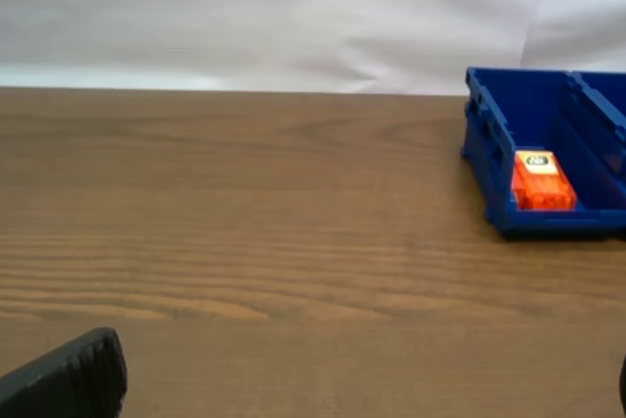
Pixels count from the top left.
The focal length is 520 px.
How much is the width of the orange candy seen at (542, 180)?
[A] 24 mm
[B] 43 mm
[B]

